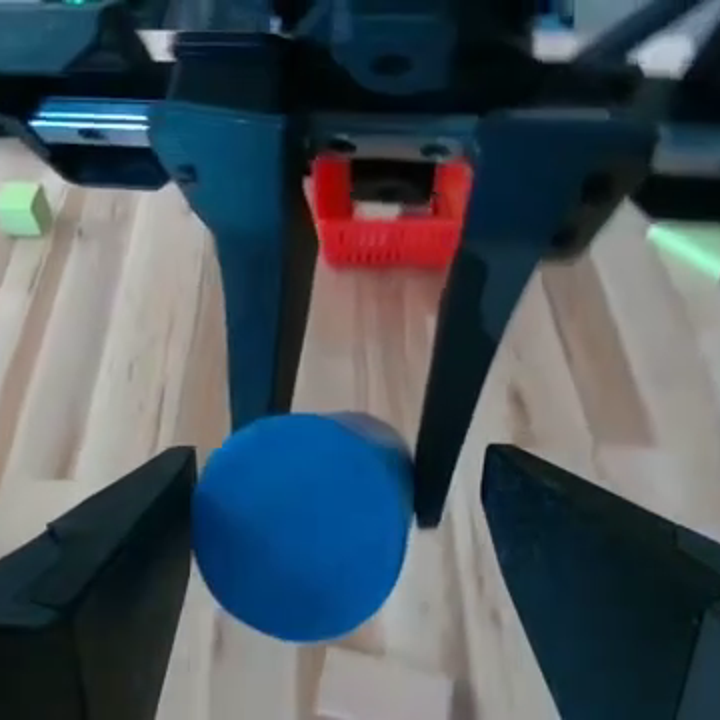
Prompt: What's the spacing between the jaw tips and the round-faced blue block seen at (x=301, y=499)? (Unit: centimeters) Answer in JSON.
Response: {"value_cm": 1.9}

